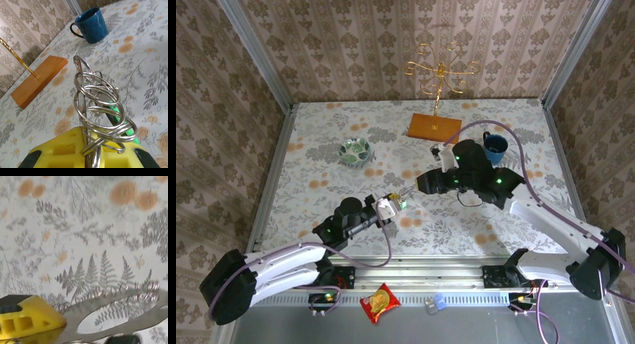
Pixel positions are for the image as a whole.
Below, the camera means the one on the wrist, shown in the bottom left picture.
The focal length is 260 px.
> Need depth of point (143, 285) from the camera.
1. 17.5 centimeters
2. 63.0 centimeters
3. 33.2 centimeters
3
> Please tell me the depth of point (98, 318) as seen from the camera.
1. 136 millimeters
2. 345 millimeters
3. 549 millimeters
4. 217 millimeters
2
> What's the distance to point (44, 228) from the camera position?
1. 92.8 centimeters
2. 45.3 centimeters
2
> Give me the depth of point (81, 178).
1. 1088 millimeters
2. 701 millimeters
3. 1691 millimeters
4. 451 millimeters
4
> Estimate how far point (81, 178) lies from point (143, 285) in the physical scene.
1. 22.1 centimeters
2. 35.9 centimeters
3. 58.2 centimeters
1
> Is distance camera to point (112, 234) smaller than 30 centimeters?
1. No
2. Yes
1
